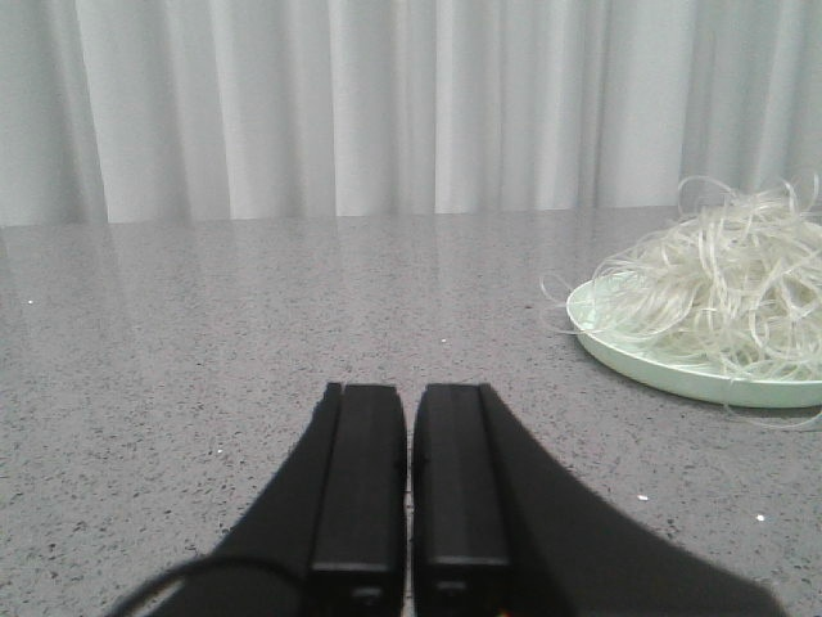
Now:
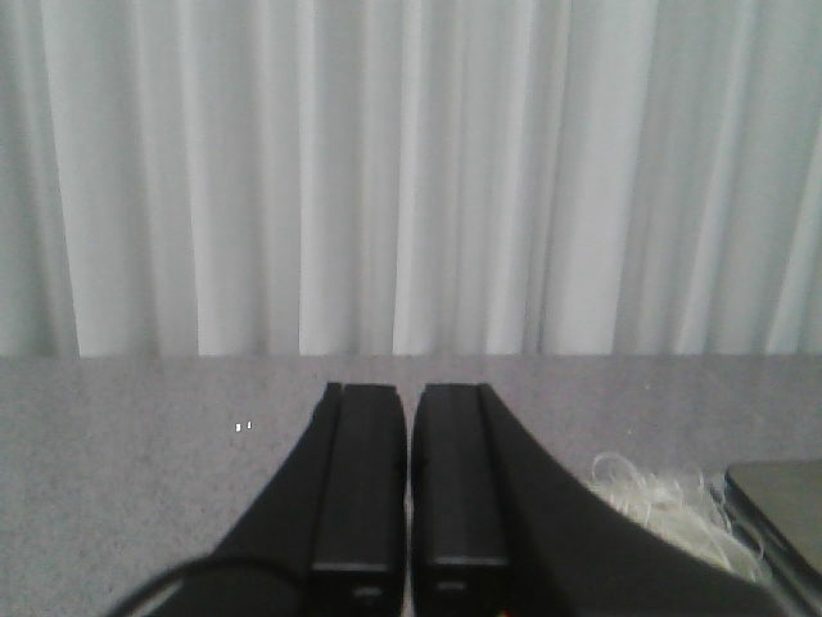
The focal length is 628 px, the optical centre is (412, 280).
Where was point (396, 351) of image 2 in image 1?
[438, 210]
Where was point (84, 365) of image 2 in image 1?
[112, 231]
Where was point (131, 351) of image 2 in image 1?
[162, 220]
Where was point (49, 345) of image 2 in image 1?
[78, 217]
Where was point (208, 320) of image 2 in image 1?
[239, 180]
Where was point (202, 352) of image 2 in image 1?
[234, 218]
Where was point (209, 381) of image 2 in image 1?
[242, 234]
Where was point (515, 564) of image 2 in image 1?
on the gripper
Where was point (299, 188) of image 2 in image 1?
[327, 22]
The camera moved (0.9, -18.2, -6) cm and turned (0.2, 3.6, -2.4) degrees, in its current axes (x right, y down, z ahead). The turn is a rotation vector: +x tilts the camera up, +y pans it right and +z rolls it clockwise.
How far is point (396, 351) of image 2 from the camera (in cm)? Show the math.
Same point in image 1: (438, 210)
Lens distortion: small
Corrected for the turn = (438, 210) rotated by (-0.2, -3.6, 2.4) degrees = (401, 213)
Parallax in y = 213 − 351 = -138 px
Pixels from centre = 213 − 280 = -67 px
Depth = (focal length × move down − pixels from centre × move ahead) / parallax = (628 × (-18.2) − (-67) × (-6)) / (-138) = (-11429.6 − 402) / (-138) = -11831.6 / (-138) = 85.7 cm
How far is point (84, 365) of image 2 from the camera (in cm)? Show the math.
Same point in image 1: (112, 231)
Lens distortion: small
Corrected for the turn = (112, 231) rotated by (-0.2, -3.6, 2.4) degrees = (64, 218)
Parallax in y = 218 − 365 = -147 px
Pixels from centre = 218 − 280 = -62 px
Depth = (focal length × move down − pixels from centre × move ahead) / parallax = (628 × (-18.2) − (-62) × (-6)) / (-147) = (-11429.6 − 372) / (-147) = -11801.6 / (-147) = 80.3 cm
